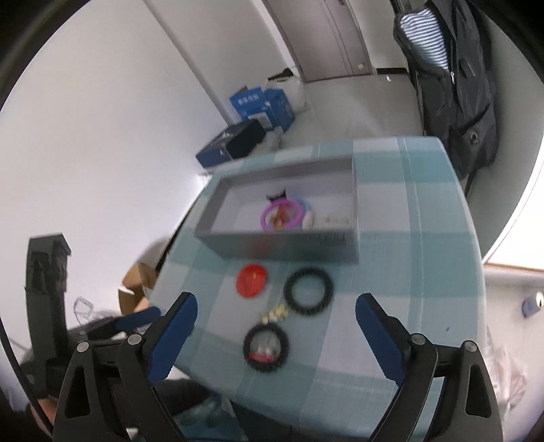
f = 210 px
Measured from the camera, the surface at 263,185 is 0.277 m away.
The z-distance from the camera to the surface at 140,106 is 0.736 m.
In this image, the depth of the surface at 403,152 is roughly 0.254 m.
